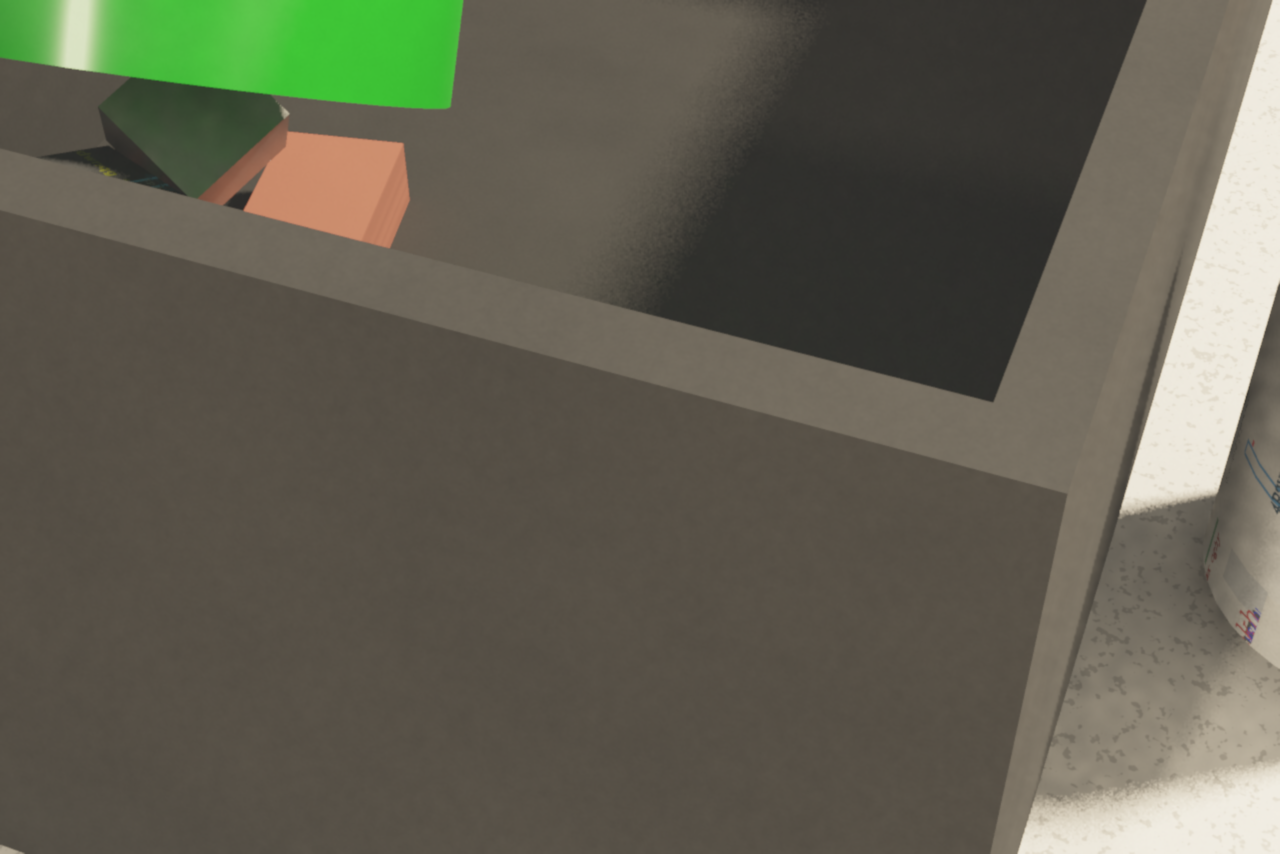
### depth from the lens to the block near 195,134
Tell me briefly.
Its depth is about 45.2 cm.

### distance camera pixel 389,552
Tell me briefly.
Looks like 26.8 cm.

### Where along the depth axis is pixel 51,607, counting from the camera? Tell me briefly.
About 31.2 cm.

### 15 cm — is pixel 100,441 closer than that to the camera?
Nope

